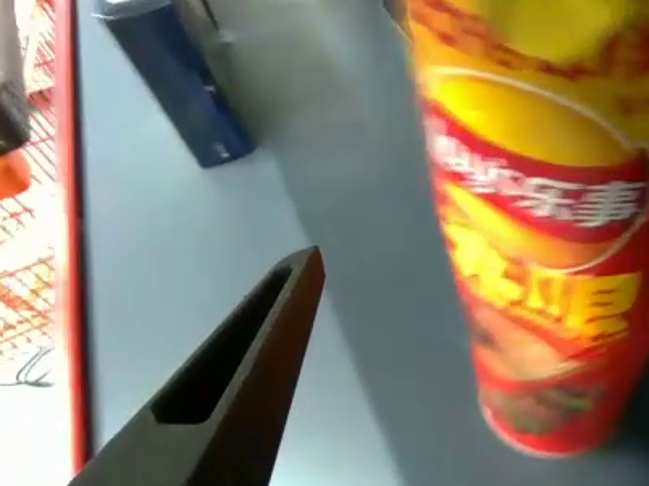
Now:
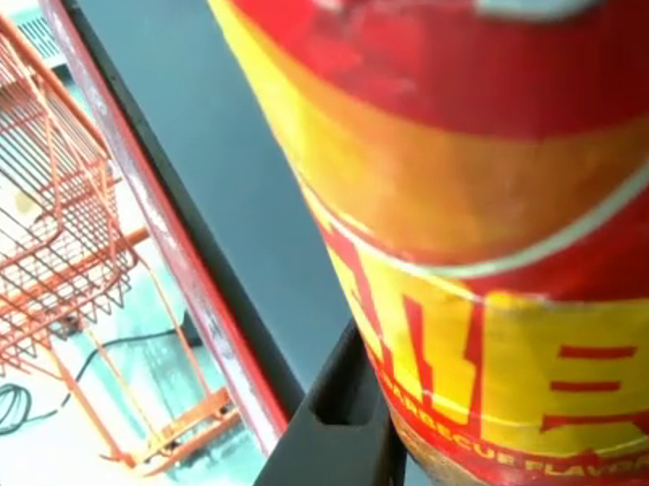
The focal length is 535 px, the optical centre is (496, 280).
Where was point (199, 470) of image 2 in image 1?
hidden
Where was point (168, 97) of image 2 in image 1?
[120, 178]
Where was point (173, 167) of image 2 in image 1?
[98, 249]
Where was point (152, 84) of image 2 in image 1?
[113, 162]
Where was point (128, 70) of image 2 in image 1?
[100, 143]
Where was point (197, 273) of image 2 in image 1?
[75, 359]
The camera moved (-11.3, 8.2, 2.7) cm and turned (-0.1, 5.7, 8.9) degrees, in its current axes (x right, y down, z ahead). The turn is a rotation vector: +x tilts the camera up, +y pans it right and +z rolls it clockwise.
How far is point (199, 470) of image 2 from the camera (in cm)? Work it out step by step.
Same point in image 1: hidden, so can't triangulate
Estimated depth ≈ 105.7 cm
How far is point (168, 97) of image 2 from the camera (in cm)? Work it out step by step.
Same point in image 1: (120, 178)
Lens distortion: small
Corrected for the turn = (120, 178) rotated by (0.1, -5.7, -8.9) degrees = (21, 237)
Disparity in x = 21 − 168 = -147 px
Pixels from centre = 21 − 496 = -475 px
Depth = (focal length × move right − pixels from centre × move ahead) / disparity = (535 × (-11.3) − (-475) × 2.7) / (-147) = (-6045.5 − (-1282.5)) / (-147) = -4763 / (-147) = 32.4 cm
